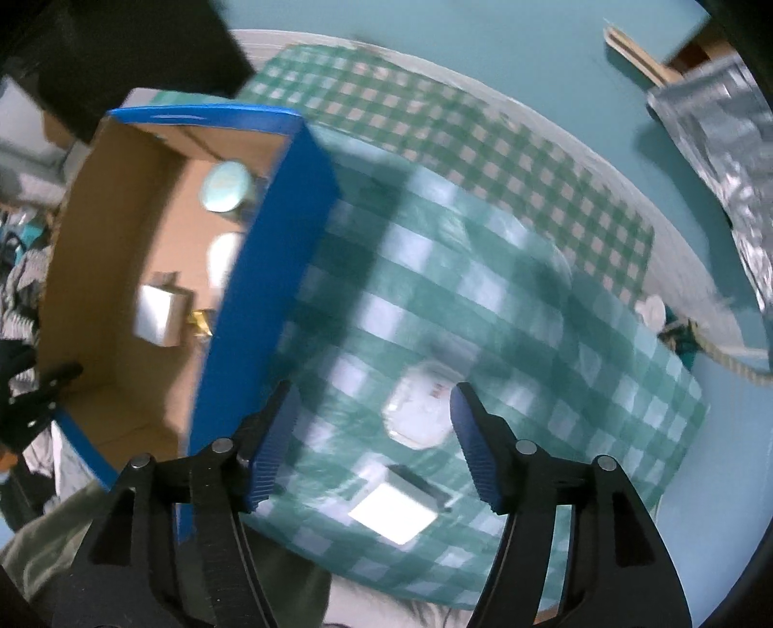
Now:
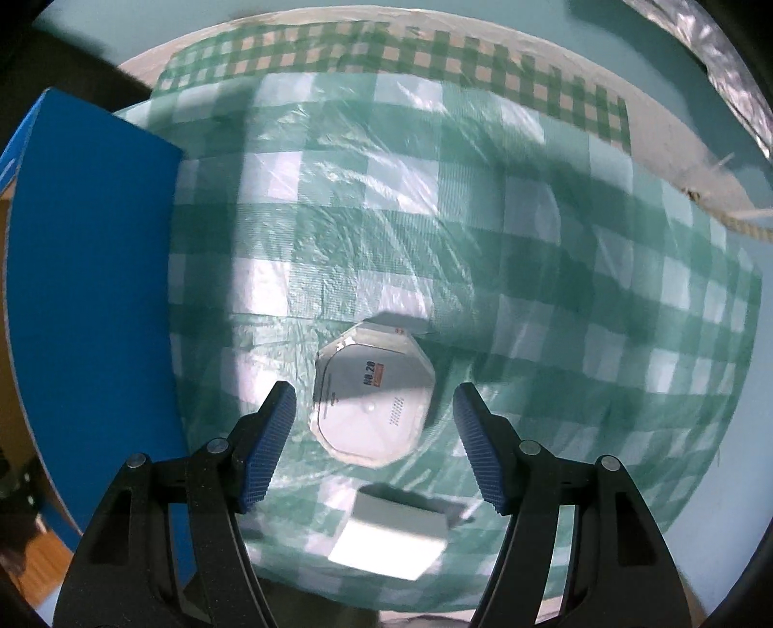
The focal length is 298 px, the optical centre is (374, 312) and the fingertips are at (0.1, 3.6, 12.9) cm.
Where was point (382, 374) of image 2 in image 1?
[442, 392]
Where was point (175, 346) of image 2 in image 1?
[288, 329]
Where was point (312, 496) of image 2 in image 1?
[349, 465]
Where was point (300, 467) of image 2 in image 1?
[352, 442]
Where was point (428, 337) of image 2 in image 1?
[468, 379]
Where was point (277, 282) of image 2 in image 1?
[389, 317]
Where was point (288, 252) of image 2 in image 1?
[403, 302]
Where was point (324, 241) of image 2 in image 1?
[427, 304]
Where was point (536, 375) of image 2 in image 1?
[521, 420]
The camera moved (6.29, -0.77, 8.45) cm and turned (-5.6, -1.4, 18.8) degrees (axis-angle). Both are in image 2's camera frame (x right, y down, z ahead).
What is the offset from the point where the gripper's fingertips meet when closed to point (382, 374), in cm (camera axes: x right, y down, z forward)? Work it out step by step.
Same point in image 1: (442, 392)
Lens distortion: too large to triangulate
Depth ≈ 12.3 cm
Right of the camera = (x − centre x) × depth / focal length = (382 − 374) × 12.3 / 298 = 0.3 cm
Down from the camera = (y − centre y) × depth / focal length = (374 − 312) × 12.3 / 298 = 2.6 cm
From the fingertips = (right, down, depth) − fingertips = (0.3, 2.6, 12.3) − (0.1, 3.6, 12.9) = (0.2, -1.0, -0.6) cm
Would closing now pinch that exact spot? maybe
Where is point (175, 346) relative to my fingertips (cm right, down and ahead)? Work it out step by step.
Same point in image 1: (288, 329)
Lens distortion: too large to triangulate
Depth ≈ 15.3 cm
Right of the camera ≈ -12.3 cm
Down from the camera ≈ 2.1 cm
From the fingertips = (right, down, depth) − fingertips = (-12.3, 2.1, 15.3) − (0.1, 3.6, 12.9) = (-12.4, -1.5, 2.4) cm
Would closing now pinch that exact spot? no
